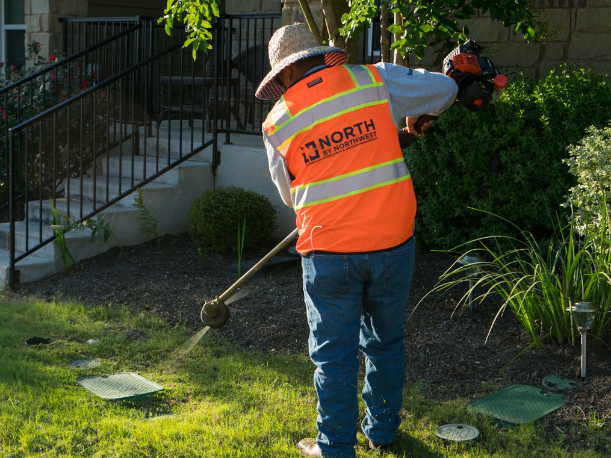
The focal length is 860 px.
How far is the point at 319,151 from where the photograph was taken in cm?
338

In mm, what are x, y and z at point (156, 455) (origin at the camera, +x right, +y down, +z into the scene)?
(-628, 959, 3610)

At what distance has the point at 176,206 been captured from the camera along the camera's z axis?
24.4 ft

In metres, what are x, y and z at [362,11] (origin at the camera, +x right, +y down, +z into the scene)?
(0.33, -1.25, 4.93)

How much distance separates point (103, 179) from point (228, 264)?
1826mm

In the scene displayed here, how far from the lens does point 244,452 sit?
3.64 meters

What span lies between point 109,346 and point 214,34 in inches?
139

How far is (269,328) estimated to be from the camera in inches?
206

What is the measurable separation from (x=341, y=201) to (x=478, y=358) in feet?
5.36

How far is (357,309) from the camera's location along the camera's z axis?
11.2 feet

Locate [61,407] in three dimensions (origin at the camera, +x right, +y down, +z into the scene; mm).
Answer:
(-1164, 852, 4045)

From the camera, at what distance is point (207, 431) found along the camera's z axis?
383cm

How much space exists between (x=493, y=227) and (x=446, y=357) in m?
1.60

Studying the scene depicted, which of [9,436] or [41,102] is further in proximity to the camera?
[41,102]

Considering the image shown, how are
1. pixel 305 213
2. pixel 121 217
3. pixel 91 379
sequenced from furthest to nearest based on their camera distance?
pixel 121 217
pixel 91 379
pixel 305 213

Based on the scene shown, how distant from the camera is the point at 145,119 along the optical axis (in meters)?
7.20

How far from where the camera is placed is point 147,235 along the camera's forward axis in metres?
7.24

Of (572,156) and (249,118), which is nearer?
(572,156)

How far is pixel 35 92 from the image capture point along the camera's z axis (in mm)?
8104

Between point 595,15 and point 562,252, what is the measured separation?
2806 millimetres

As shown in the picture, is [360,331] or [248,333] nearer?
[360,331]

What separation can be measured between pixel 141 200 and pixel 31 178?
1.11m

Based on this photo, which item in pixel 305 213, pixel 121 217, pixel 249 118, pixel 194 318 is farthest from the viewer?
pixel 249 118
